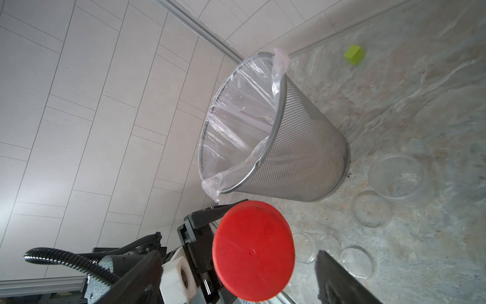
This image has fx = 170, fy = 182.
State the distance between the gripper fingertips and the red lid. [inches] Digits only.
0.7
